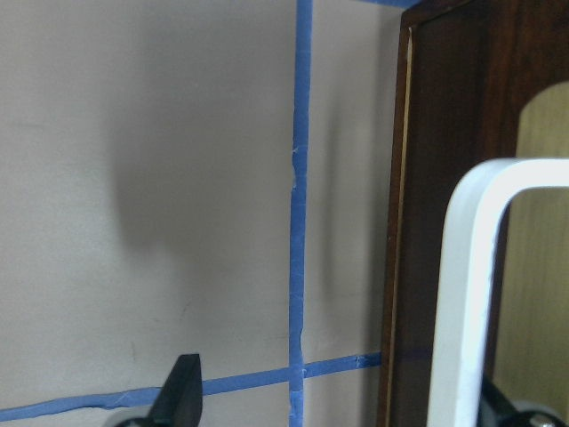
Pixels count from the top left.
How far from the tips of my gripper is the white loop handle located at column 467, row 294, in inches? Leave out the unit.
2.4

